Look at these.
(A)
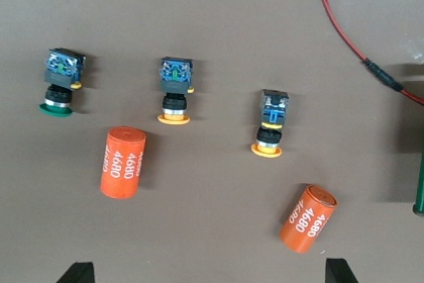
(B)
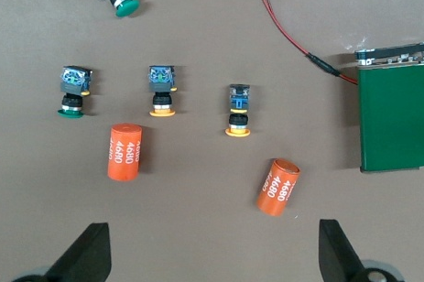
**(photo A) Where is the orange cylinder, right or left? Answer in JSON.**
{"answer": "left"}

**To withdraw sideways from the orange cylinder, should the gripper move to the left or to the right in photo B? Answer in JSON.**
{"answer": "left"}

